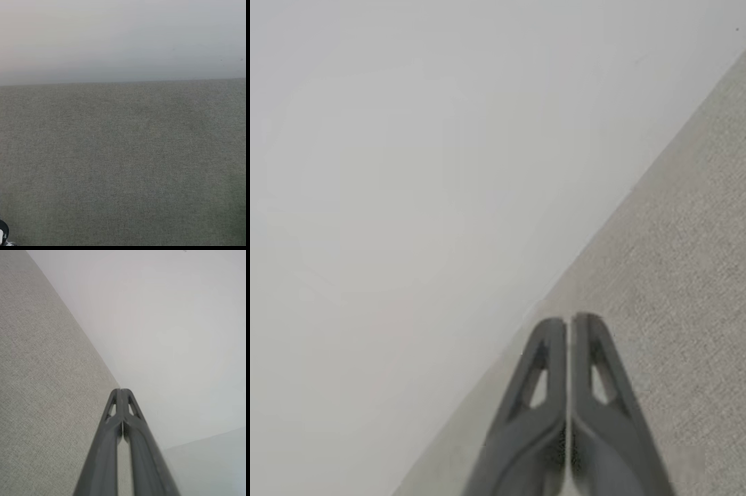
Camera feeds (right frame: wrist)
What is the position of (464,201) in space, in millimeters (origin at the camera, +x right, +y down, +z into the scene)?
(-32, -45, 559)

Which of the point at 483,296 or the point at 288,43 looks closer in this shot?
the point at 288,43

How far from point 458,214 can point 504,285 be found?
9.6 centimetres

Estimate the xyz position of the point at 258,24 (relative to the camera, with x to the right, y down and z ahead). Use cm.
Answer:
(-19.3, -18.2, 47.5)

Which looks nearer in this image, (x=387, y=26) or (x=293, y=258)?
(x=387, y=26)

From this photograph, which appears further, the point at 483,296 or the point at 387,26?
the point at 483,296

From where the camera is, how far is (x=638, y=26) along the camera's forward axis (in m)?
0.490

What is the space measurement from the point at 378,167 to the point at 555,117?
0.171 metres

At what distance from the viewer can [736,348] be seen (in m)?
0.234

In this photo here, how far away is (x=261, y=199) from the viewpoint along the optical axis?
0.555 metres

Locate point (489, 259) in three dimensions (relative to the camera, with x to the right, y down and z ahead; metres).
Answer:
(-0.008, 0.012, 0.589)

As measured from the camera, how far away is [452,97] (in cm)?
51.1

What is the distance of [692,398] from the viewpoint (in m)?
0.245

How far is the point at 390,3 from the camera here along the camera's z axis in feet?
1.554

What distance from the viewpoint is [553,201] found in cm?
56.2

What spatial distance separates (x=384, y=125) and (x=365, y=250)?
13.1cm

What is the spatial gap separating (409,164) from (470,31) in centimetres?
13.5

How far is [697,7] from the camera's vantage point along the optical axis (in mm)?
484

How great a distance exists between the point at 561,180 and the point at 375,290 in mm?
225

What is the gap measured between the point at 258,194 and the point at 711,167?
416mm

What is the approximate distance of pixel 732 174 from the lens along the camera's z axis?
0.299 m
